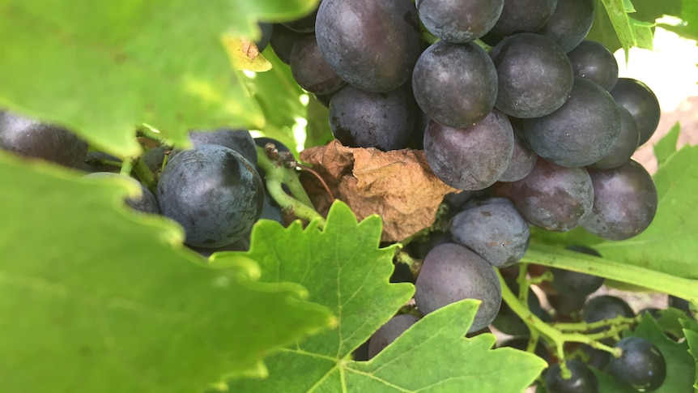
**Question:** Between the single round grape at (211, 194) and the brown dried leaf at (378, 185), which is nearer the lens?
**Answer:** The single round grape

**Question:** need width of the single round grape at (211, 194)
No need to be exact.
**Answer:** 2 cm

